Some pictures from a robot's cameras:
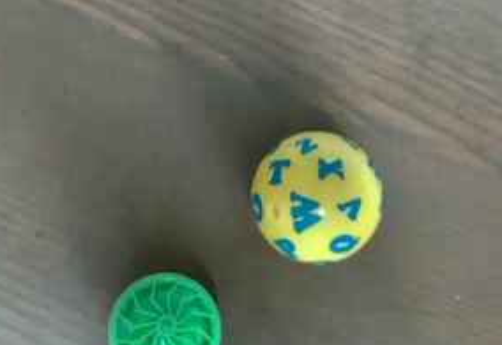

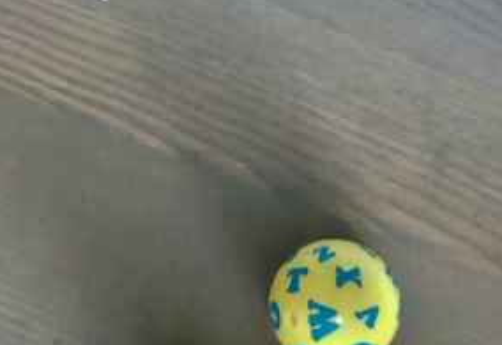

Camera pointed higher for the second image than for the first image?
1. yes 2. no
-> 1. yes
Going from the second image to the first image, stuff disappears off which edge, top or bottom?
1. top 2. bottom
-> 1. top
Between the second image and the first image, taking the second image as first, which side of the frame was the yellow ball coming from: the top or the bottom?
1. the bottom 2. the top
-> 1. the bottom
